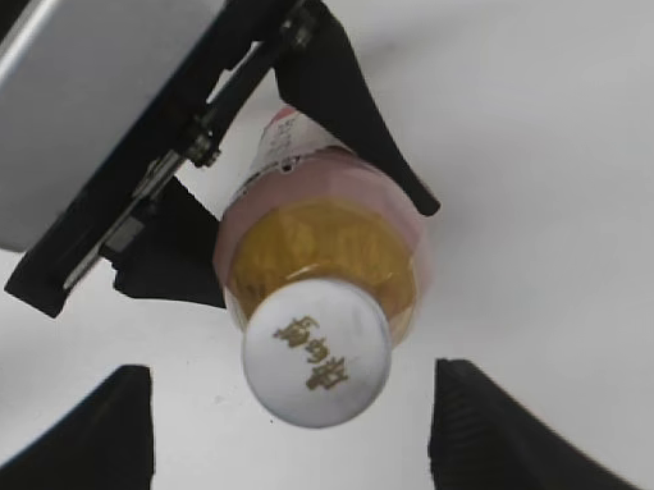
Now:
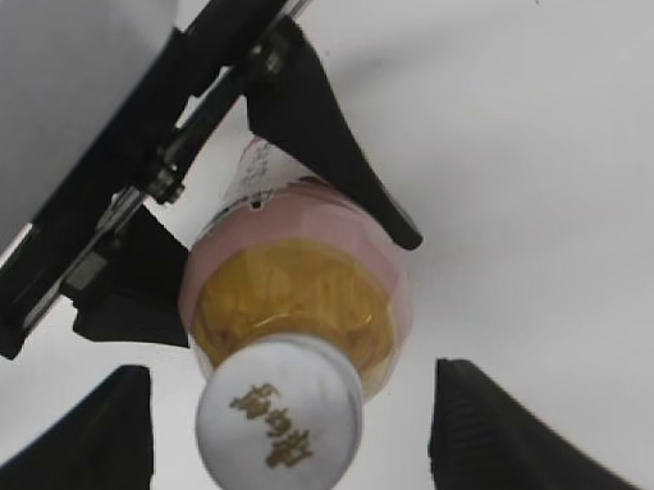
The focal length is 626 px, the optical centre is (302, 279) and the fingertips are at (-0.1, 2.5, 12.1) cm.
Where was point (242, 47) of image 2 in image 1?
[274, 22]
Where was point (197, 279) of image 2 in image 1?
[233, 235]
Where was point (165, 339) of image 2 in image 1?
[198, 299]
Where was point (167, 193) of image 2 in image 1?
[204, 157]
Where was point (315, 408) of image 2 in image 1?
[350, 337]
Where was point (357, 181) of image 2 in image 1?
[380, 146]
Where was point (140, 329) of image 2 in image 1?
[174, 289]
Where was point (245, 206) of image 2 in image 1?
[276, 170]
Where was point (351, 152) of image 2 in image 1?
[373, 118]
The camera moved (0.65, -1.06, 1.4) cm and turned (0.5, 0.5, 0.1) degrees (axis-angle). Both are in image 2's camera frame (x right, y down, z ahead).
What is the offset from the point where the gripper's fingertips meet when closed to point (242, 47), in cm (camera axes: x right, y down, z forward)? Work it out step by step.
Match in image 1: (274, 22)
Lens distortion: small
Corrected for the turn = (274, 22) rotated by (-0.5, -0.5, -0.1) degrees = (268, 28)
Shift in x = 268 - 242 = 26 px
Pixels from centre = 268 - 302 = -34 px
Depth = (focal length × move right - pixels from centre × move ahead) / shift = (626 × 0.65 - (-34) × 1.4) / 26 = (406.9 - (-47.6)) / 26 = 454.5 / 26 = 17.5 cm
Right of the camera = (x - centre x) × depth / focal length = (242 - 302) × 17.5 / 626 = -1.7 cm
Down from the camera = (y - centre y) × depth / focal length = (47 - 279) × 17.5 / 626 = -6.5 cm
From the fingertips = (right, down, depth) - fingertips = (-1.7, -6.5, 17.5) - (-0.1, 2.5, 12.1) = (-1.6, -9.0, 5.4) cm
Between the fingers? no
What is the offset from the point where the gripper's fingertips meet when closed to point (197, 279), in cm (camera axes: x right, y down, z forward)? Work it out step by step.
Match in image 1: (233, 235)
Lens distortion: small
Corrected for the turn = (233, 235) rotated by (-0.5, -0.5, -0.1) degrees = (227, 241)
Shift in y = 241 - 279 = -38 px
Pixels from centre = 241 - 279 = -38 px
Depth = (focal length × move down - pixels from centre × move ahead) / shift = (626 × (-1.06) - (-38) × 1.4) / (-38) = (-663.56 - (-53.2)) / (-38) = -610.36 / (-38) = 16.1 cm
Right of the camera = (x - centre x) × depth / focal length = (197 - 302) × 16.1 / 626 = -2.7 cm
Down from the camera = (y - centre y) × depth / focal length = (279 - 279) × 16.1 / 626 = 0.0 cm
From the fingertips = (right, down, depth) - fingertips = (-2.7, 0.0, 16.1) - (-0.1, 2.5, 12.1) = (-2.6, -2.5, 4.0) cm
Between the fingers? no
